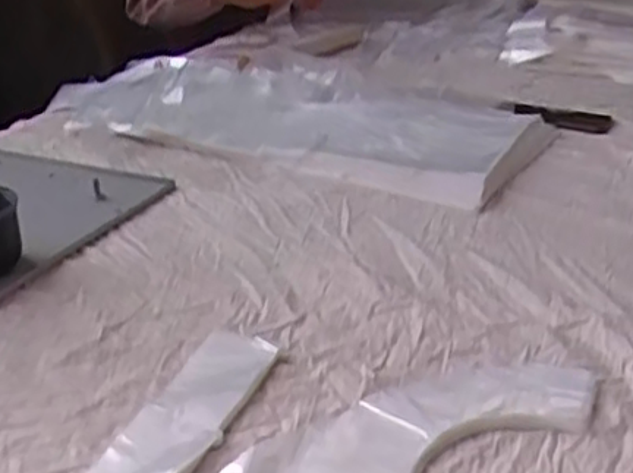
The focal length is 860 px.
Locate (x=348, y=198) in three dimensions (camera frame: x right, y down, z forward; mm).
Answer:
(36, -43, 984)

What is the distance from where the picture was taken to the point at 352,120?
1.17m

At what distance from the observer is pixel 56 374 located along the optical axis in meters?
0.69

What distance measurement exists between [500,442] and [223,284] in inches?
12.54

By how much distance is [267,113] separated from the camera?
1.24 m

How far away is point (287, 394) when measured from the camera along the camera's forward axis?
65.3 cm

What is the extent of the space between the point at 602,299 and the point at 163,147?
0.60 m

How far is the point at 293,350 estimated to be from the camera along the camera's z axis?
70.7cm

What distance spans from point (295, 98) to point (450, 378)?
0.70m

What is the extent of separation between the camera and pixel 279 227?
925 mm

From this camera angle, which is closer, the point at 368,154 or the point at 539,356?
the point at 539,356

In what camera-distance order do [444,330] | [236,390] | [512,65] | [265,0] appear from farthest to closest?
[265,0] → [512,65] → [444,330] → [236,390]

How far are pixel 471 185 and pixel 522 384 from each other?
37.8cm

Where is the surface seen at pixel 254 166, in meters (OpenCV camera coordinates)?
(-0.078, -0.088, 1.082)

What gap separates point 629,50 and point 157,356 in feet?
3.64

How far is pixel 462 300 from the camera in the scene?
0.78 meters

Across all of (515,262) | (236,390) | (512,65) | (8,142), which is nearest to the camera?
(236,390)

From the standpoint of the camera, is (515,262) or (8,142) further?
(8,142)

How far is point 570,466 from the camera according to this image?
0.58m

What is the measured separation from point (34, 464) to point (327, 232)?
425 mm

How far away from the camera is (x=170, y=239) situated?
0.91m

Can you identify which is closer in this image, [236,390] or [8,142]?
[236,390]

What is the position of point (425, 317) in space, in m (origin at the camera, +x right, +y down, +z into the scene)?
(0.093, 0.069, 0.740)
